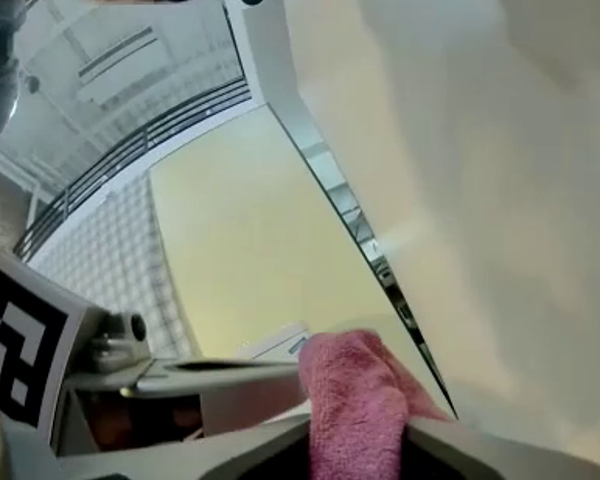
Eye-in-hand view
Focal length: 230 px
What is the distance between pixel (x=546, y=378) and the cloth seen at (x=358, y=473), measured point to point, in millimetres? About 364 millimetres.
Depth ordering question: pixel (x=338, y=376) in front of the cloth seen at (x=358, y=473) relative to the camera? Nope.
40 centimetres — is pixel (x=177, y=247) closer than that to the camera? Nope.
